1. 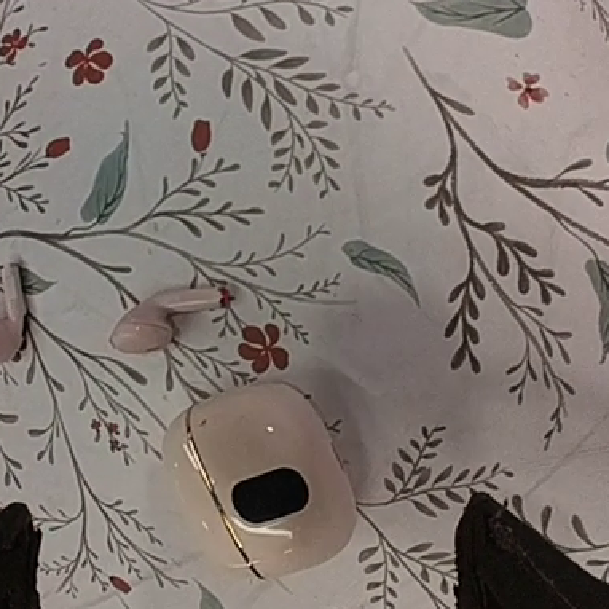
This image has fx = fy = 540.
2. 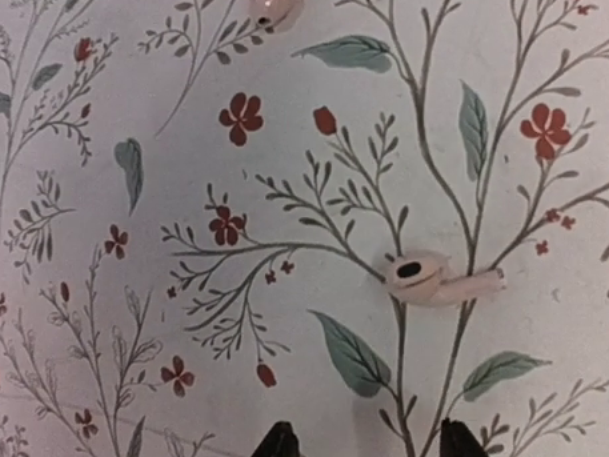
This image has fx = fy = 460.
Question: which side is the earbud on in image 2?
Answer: right

